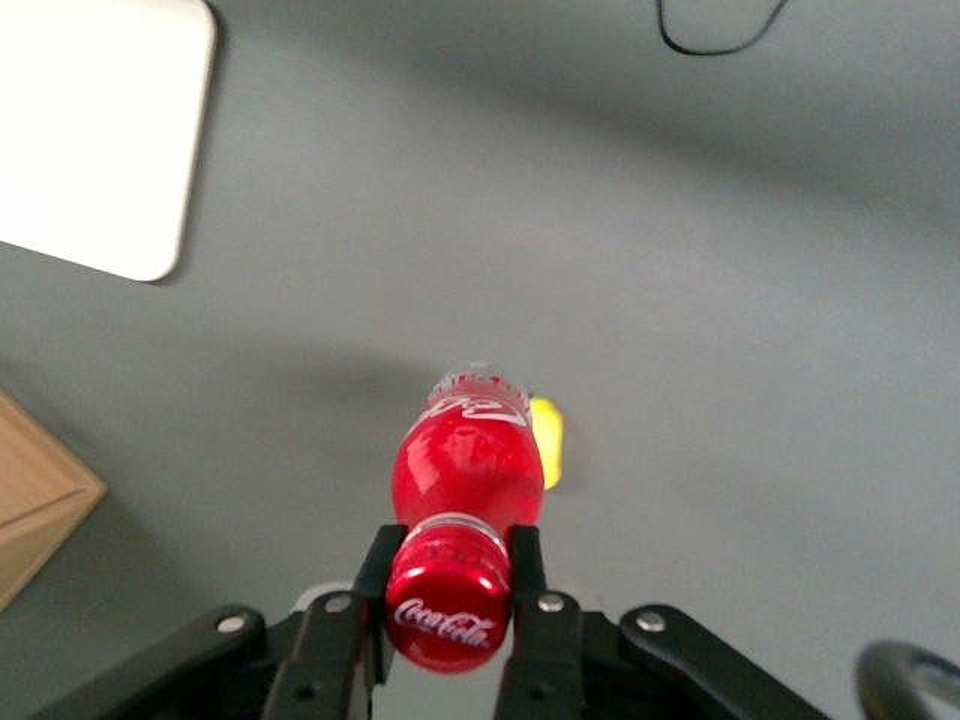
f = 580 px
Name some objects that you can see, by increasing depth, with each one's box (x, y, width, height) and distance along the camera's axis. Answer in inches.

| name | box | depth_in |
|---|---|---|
| yellow object | [531, 396, 33, 94] | 20.5 |
| wooden box | [0, 392, 106, 217] | 20.7 |
| white rectangular board | [0, 0, 216, 280] | 20.9 |

